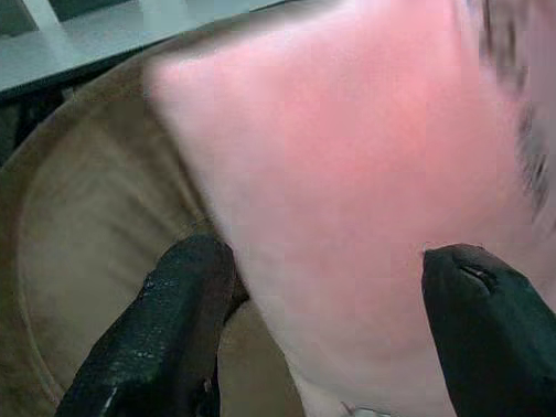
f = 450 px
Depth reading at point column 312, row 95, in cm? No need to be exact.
about 25 cm

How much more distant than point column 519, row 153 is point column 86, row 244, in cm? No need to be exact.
about 26 cm

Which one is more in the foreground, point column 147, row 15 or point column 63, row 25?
point column 147, row 15

